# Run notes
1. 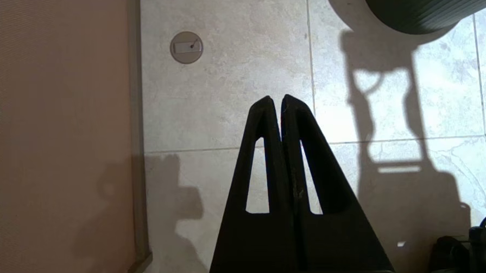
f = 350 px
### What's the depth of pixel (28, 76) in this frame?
Estimated at 314 mm.

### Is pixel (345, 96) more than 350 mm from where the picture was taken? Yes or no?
Yes

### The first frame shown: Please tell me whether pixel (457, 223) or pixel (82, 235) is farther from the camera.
My answer is pixel (457, 223).

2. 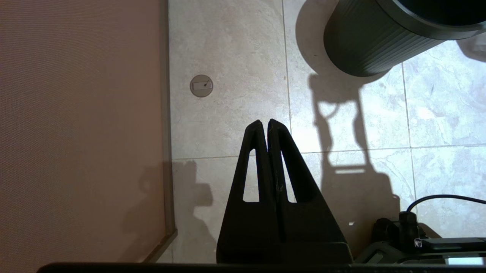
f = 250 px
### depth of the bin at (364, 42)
Close to 488 mm.

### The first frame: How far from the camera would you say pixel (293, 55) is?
Close to 634 mm.

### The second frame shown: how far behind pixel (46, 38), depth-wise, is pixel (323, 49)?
Around 400 mm deeper.

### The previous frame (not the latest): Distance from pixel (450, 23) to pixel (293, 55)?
Close to 273 mm.

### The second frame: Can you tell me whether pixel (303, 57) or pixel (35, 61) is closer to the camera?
Pixel (35, 61) is nearer the lens.

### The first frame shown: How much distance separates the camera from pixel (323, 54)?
About 634 mm from the camera.

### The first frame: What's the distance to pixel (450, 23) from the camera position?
598 mm from the camera.

